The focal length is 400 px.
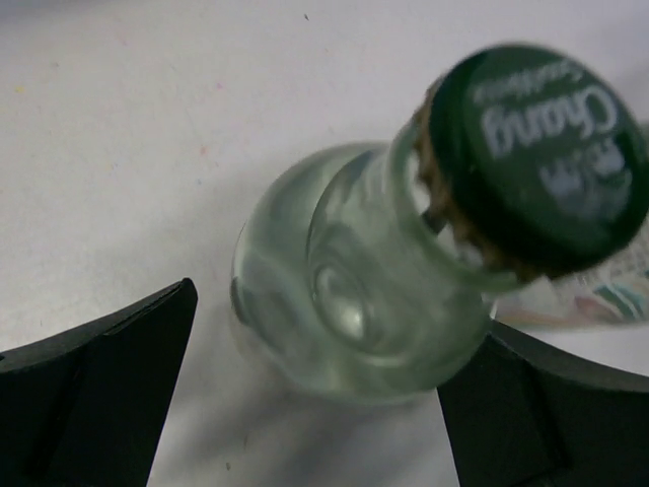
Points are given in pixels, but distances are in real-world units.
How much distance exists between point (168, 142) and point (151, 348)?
0.423 feet

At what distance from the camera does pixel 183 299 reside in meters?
0.138

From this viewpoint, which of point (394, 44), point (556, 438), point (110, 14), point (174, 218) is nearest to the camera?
point (556, 438)

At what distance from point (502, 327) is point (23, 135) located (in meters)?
0.223

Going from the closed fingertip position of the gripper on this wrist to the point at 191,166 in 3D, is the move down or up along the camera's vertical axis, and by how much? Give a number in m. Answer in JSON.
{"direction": "up", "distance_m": 0.059}

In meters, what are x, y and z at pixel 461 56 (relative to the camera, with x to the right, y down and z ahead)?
(0.097, -0.133, 0.275)

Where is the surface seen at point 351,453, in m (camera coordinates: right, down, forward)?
(0.013, 0.097, 0.185)

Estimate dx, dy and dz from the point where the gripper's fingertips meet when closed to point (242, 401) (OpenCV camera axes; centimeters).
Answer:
(-3.1, 5.3, 3.1)

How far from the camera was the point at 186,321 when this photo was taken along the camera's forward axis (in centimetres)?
14.2

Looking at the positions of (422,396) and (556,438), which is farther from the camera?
(422,396)

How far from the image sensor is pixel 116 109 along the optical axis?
204 millimetres

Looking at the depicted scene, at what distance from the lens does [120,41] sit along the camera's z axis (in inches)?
8.48

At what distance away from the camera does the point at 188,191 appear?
0.662 feet

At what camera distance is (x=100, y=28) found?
8.44 inches

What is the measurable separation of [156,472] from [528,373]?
158mm

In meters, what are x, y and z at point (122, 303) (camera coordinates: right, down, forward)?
(-0.092, 0.026, 0.180)

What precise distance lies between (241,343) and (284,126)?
12.1cm

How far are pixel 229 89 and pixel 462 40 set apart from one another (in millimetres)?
173

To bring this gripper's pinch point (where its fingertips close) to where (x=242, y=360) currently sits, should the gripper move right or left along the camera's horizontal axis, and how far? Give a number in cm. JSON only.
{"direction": "left", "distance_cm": 3.2}

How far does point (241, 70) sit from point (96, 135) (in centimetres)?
8.7

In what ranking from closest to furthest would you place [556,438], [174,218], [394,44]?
1. [556,438]
2. [174,218]
3. [394,44]

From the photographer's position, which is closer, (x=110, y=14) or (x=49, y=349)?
(x=49, y=349)

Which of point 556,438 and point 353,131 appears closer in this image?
point 556,438

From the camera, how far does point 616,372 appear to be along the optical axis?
7.5cm

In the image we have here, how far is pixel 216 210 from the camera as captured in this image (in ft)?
0.665

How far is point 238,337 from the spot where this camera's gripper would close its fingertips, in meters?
0.057

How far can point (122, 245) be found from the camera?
18.7cm
